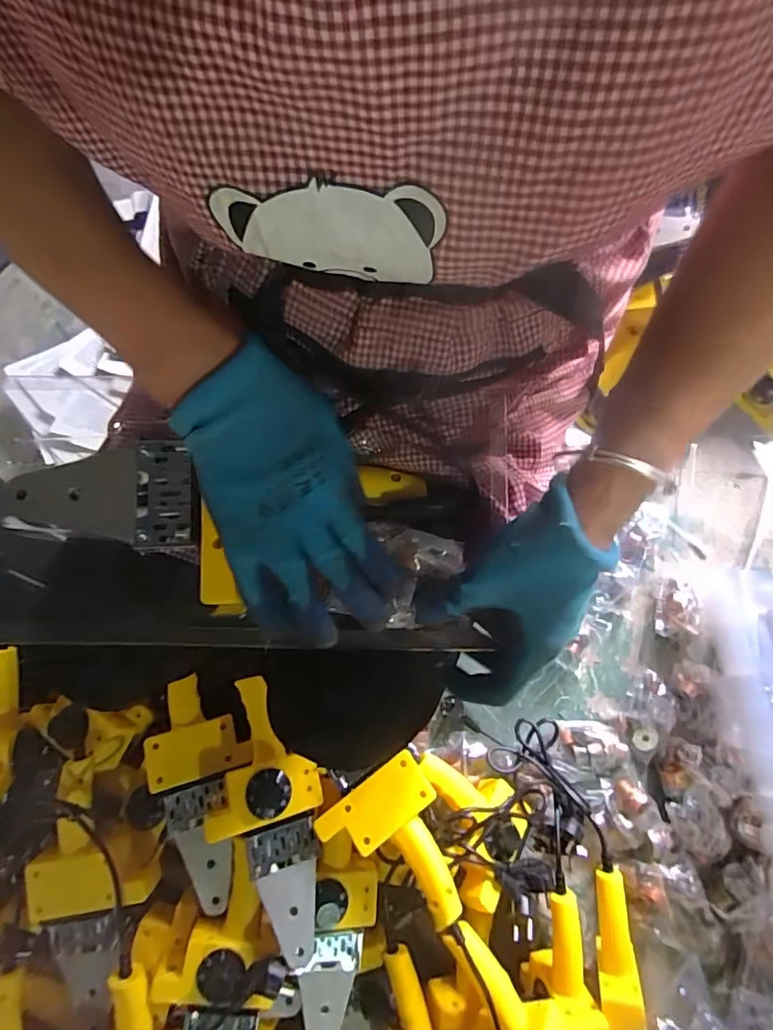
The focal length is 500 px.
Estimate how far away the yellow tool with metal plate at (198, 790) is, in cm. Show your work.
Opposite edges: (188, 676), (219, 916)
Real span ≈ 28.6 cm
Apparent span = √((219 − 188)² + (916 − 676)²) = 242 px
Depth = focal length × real span ÷ apparent span = 500 × 28.6 ÷ 242 = 59.1 cm
